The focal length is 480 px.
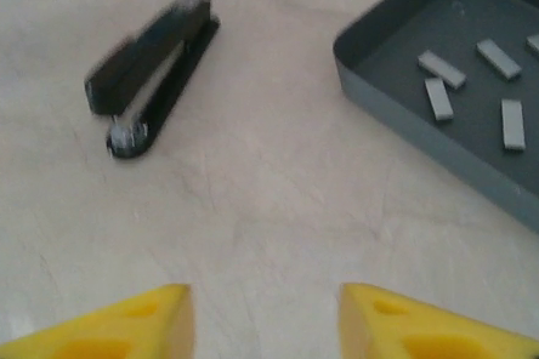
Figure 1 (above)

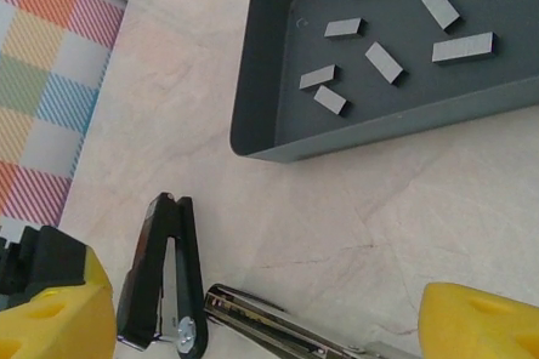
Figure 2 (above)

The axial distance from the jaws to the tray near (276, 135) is 290 mm.
